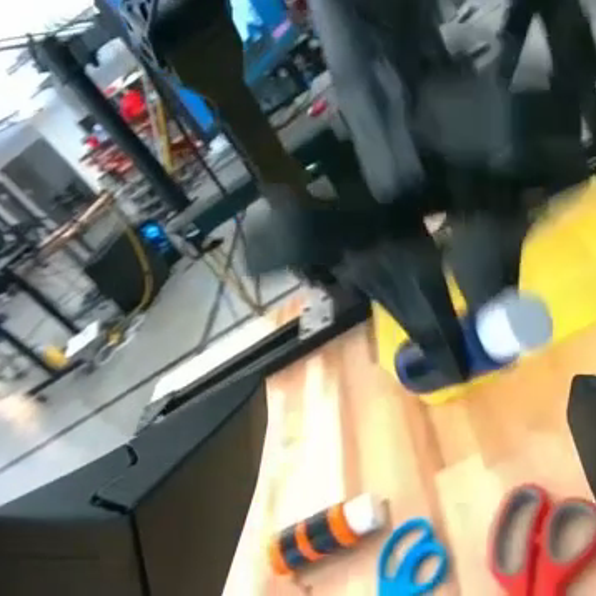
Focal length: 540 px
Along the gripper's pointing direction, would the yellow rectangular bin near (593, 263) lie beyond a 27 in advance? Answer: nope
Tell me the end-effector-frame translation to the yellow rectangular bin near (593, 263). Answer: 0.17 m to the right, 0.06 m down and 0.32 m forward
